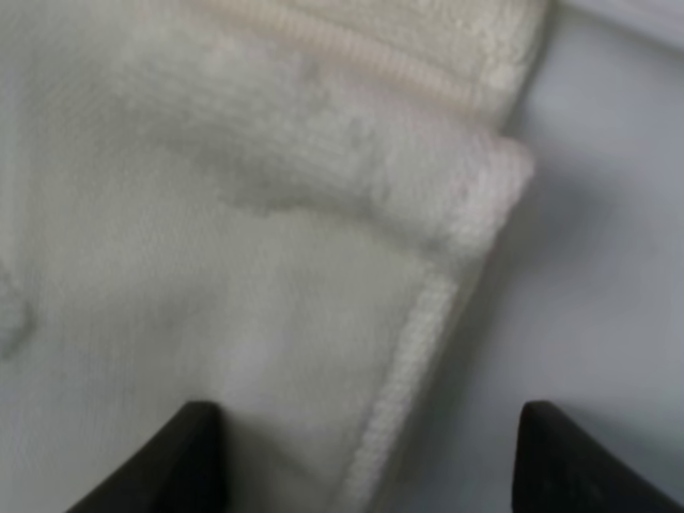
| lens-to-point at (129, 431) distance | 12.3 cm |
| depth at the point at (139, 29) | 9.7 cm |
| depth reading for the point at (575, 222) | 10.9 cm |
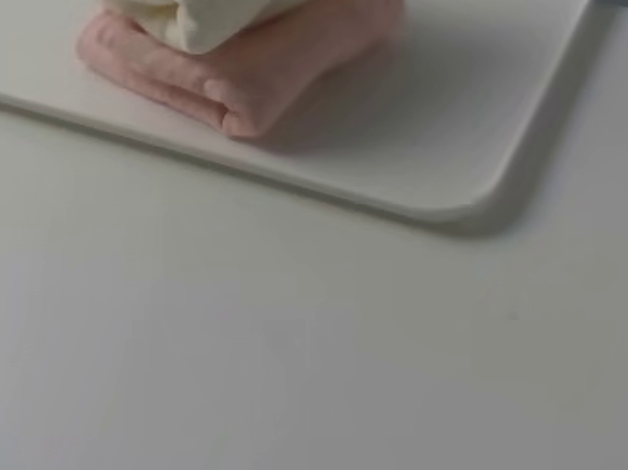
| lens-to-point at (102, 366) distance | 45.8 cm |
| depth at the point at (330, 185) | 52.1 cm |
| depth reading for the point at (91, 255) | 49.8 cm |
